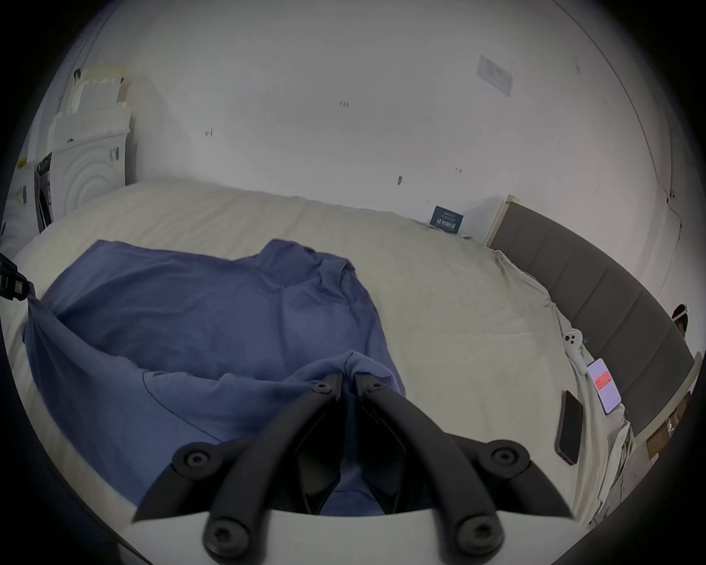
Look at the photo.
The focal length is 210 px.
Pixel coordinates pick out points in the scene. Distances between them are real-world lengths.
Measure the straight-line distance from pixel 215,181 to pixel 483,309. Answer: 1205 mm.
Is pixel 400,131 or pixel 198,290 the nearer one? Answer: Pixel 198,290.
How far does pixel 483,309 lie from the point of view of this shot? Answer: 403 mm.
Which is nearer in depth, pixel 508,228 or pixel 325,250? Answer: Pixel 325,250.
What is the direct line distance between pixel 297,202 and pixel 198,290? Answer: 595 mm.
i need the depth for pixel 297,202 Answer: 743 mm.
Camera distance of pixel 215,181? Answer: 823 mm.
